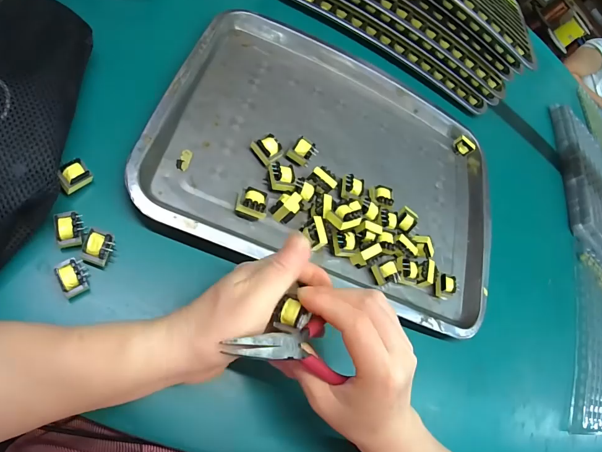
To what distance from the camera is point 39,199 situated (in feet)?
0.70

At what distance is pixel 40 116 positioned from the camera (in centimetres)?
20.5

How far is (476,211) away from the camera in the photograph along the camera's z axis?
1.454 ft

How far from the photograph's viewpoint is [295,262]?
0.21 meters

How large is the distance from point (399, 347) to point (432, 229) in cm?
22.5

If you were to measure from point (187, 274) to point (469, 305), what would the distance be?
30.8 cm

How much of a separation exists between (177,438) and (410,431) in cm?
16.6

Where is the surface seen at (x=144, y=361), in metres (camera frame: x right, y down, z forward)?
(-0.081, 0.071, 0.178)

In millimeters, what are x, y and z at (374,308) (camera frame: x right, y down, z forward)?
(45, 50, 226)

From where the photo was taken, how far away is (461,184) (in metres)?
0.46

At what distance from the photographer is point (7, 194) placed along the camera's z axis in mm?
186

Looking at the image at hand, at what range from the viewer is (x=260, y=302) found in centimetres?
19.9

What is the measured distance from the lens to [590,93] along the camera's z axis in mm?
1208

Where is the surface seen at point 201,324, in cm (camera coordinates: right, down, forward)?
(-5.2, 5.2, 19.0)

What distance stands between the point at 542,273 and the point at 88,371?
621mm

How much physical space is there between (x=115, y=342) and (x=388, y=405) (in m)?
0.16

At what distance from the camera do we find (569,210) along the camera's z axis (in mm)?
614

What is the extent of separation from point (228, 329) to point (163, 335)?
0.04m
